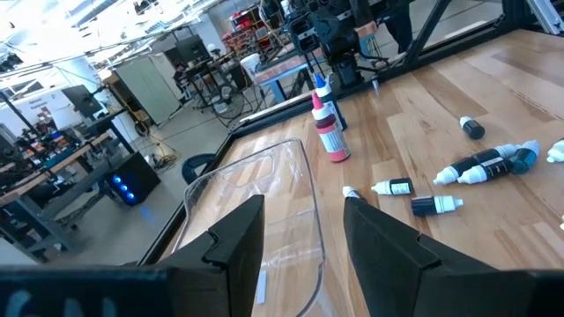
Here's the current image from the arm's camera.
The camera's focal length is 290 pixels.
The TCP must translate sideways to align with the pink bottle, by seven centimetres to the right.
